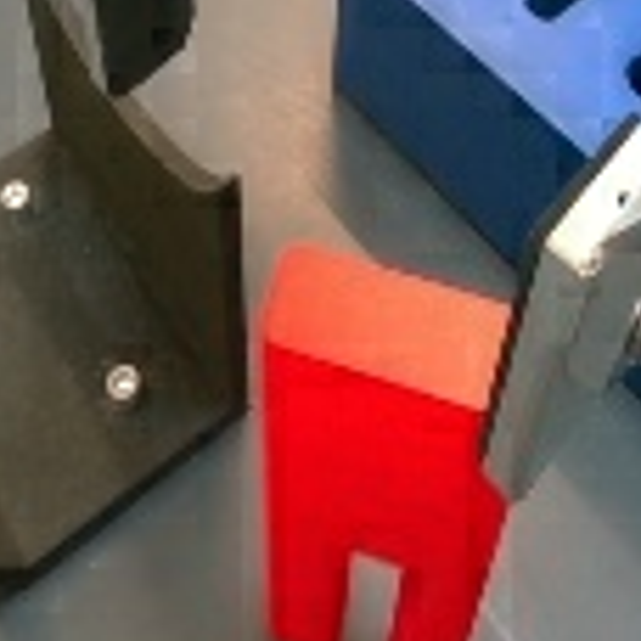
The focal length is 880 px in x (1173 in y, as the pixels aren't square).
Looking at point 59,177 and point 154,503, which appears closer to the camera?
point 154,503

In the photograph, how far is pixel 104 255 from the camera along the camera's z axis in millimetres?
295

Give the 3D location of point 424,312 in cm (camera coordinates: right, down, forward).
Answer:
(1.9, -0.1, 16.6)

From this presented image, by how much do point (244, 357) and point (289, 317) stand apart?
3.84 inches

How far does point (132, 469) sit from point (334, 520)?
87 mm

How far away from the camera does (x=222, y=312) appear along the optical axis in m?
0.245

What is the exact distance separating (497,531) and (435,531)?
0.041 ft

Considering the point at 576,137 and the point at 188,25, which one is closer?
the point at 188,25

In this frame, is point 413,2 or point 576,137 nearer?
point 576,137

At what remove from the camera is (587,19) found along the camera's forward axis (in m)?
0.292

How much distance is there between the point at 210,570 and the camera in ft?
0.817

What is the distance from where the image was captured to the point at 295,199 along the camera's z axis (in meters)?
0.321

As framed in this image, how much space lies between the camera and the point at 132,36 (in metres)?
0.156

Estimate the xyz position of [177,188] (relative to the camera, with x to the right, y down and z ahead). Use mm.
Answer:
(-39, -27, 238)

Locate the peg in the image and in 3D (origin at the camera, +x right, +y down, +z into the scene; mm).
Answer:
(385, 480), at (13, 24, 178)

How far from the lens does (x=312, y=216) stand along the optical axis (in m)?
0.317

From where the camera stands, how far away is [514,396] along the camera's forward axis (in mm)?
134

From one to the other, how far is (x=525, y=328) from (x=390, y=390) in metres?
0.039
